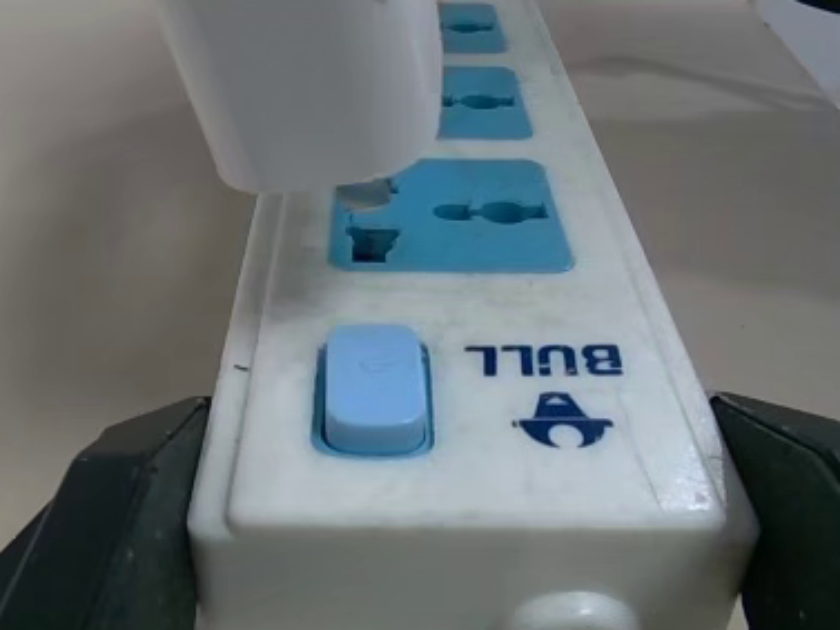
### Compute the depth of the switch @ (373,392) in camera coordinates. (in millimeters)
approx. 93 mm

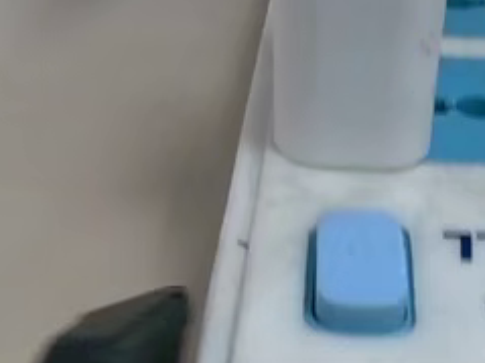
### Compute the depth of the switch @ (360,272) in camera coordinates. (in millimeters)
approx. 96 mm

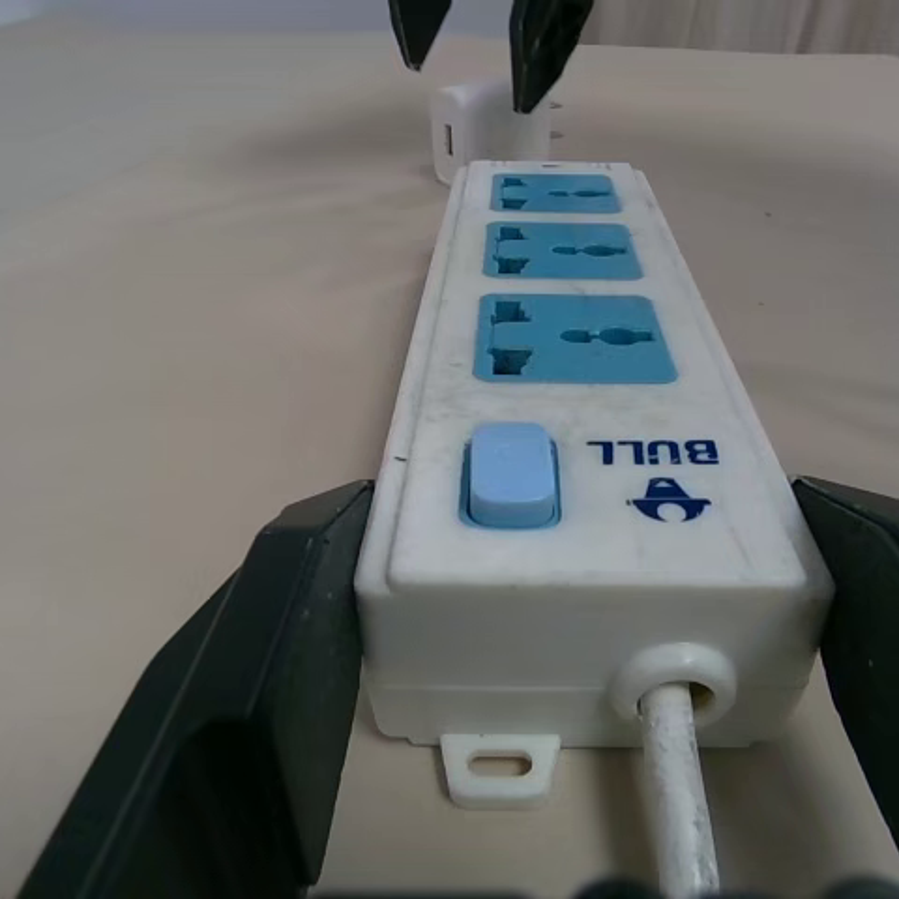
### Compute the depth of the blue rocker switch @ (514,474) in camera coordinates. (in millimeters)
approx. 92 mm

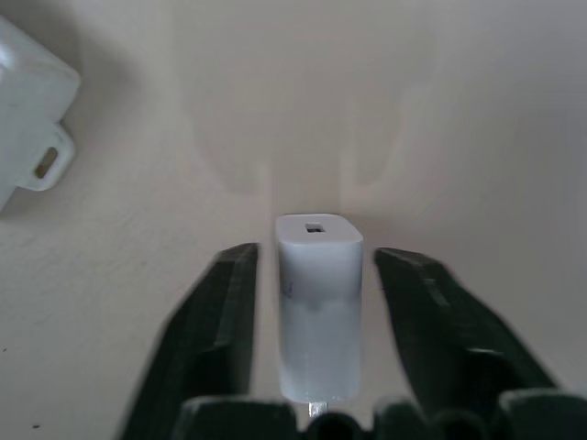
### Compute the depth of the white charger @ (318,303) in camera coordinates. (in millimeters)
approx. 93 mm

